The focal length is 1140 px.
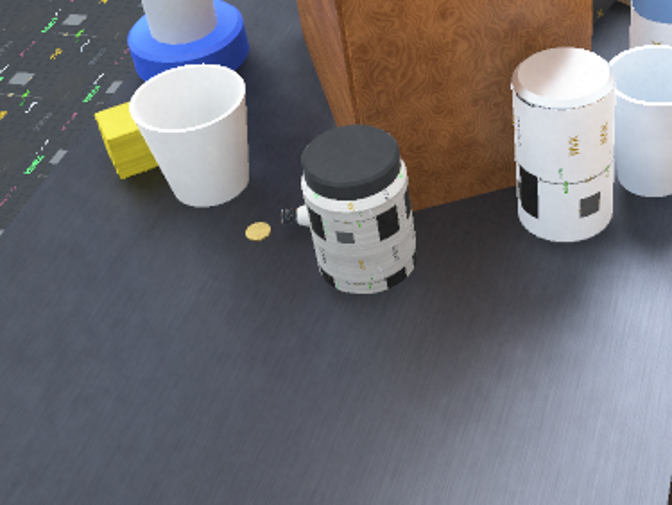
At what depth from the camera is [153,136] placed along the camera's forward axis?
811 millimetres

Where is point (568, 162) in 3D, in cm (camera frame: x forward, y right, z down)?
(72.2, 14.9, -5.8)

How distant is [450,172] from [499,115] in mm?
55

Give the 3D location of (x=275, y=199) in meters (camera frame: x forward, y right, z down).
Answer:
(0.855, -0.045, -0.040)

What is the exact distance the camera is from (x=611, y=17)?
97.2 centimetres

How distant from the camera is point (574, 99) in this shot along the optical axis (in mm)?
693

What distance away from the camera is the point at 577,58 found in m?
0.724

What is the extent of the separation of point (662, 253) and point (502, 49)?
17.5 cm

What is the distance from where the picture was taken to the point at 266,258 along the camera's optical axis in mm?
809

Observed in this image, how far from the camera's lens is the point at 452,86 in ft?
2.487

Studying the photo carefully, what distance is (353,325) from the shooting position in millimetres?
749

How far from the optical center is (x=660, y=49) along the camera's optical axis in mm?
777
